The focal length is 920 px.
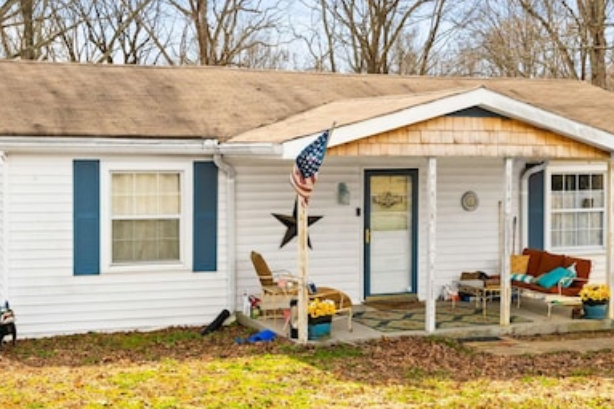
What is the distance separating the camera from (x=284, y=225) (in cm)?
1325

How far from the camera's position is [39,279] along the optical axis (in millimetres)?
11920

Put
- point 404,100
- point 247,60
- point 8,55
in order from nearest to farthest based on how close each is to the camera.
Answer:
point 404,100, point 8,55, point 247,60

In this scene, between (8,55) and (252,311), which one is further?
(8,55)

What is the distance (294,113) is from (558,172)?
4368 millimetres

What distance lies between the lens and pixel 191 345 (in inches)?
455

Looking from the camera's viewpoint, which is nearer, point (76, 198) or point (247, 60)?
point (76, 198)

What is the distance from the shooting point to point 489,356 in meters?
10.8

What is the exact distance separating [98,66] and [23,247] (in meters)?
4.18

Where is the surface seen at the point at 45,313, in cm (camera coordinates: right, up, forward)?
(-339, -141, 1198)

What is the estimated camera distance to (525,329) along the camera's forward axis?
1232cm

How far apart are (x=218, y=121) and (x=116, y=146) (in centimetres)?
176

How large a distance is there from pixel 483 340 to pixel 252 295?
3.25 meters

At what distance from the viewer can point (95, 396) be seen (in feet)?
28.7

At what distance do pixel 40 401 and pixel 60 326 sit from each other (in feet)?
11.8

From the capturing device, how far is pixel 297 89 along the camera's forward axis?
15.5m

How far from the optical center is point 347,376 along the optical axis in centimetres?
962

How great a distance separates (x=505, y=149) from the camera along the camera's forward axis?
37.7 ft

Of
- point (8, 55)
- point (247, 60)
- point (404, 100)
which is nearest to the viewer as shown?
point (404, 100)

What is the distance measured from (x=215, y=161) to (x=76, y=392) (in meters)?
4.44

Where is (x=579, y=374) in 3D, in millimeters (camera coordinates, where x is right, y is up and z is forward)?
(2920, -1819, 9851)

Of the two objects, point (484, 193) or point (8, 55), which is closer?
point (484, 193)

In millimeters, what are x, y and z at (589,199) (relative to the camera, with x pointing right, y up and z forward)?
(4629, 80, 14999)
